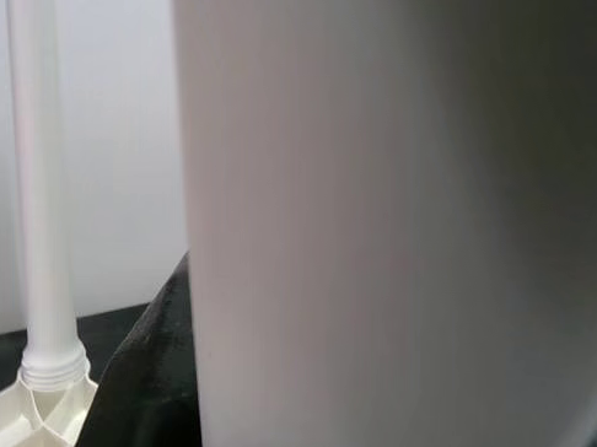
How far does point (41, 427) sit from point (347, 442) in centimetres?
39.0

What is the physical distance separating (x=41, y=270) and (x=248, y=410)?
0.335 m

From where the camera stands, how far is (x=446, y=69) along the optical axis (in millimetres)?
46

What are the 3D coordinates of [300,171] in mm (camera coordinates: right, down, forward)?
(0, -5, 51)

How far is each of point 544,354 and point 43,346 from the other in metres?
0.388

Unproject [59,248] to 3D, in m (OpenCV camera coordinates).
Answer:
(-0.173, 0.018, 0.354)

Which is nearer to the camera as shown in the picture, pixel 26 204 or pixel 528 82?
pixel 528 82

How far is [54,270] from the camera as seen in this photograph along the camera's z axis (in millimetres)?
355

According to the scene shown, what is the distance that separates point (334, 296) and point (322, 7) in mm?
29

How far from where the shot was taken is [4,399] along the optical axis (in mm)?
373

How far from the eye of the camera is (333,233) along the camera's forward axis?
5.2cm

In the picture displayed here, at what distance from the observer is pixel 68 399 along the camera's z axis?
391mm

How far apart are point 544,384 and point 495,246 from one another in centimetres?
2.1

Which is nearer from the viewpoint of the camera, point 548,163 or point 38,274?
point 548,163

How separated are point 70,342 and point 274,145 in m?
0.393

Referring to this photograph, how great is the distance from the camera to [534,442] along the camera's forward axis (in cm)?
6.4

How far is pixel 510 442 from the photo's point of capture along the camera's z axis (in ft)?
0.206

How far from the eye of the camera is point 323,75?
48 mm

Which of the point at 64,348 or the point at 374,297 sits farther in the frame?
the point at 64,348

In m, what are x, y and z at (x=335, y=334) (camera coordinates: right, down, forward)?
(0.004, 0.012, 0.055)

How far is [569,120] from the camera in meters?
0.048
